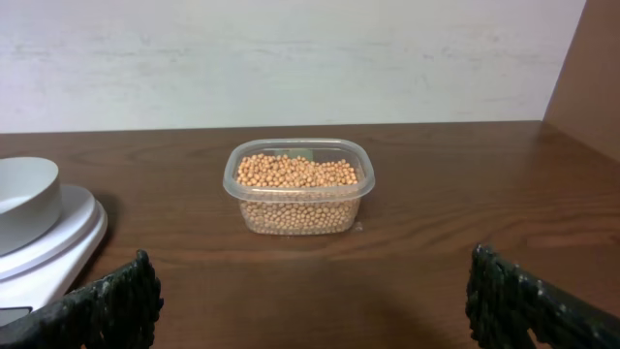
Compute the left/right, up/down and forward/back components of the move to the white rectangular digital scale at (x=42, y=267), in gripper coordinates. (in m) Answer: Left by 0.239 meters, then down by 0.122 meters, then forward by 0.146 meters
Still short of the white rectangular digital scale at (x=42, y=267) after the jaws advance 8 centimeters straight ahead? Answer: Yes
